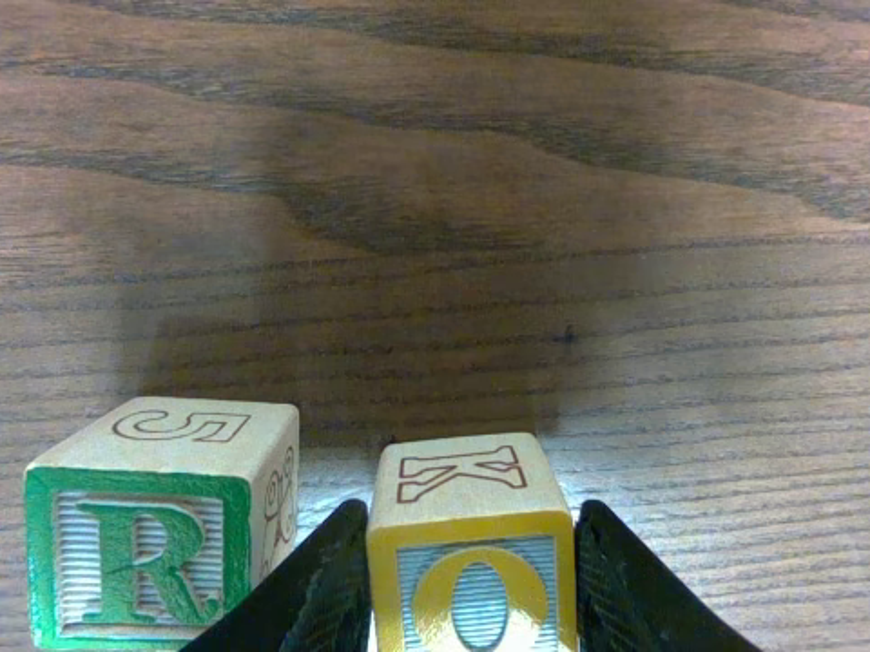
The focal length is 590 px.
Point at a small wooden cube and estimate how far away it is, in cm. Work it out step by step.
Location: (468, 535)
Edges: (368, 543), (571, 541)
Size in the image = √((571 - 368)² + (543 - 541)²) = 203 px
Actual size ≈ 2.8 cm
Depth = focal length × actual size / size in the image = 590 × 2.8 / 203 = 8.1 cm
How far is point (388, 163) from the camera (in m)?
0.101
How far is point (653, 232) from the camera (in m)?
0.107
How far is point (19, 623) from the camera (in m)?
0.112
